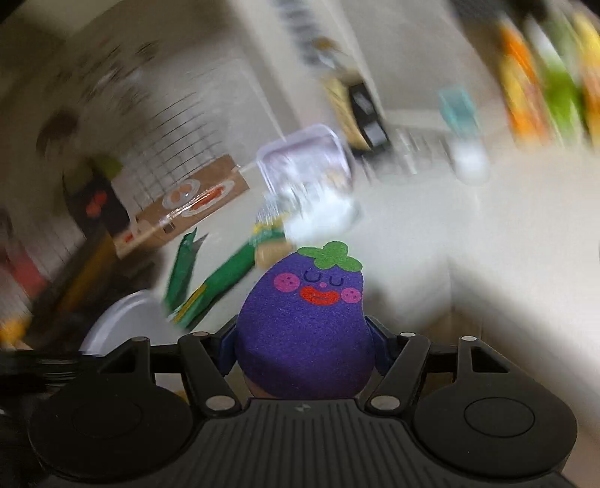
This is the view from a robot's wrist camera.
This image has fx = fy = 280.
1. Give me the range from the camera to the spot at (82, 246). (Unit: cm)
54.6 centimeters.
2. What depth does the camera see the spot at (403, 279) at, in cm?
28.2 centimeters.
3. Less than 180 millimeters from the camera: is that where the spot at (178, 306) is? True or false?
False.
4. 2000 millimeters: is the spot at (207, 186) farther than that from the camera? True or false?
False.
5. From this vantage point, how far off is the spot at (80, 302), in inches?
14.1 inches.
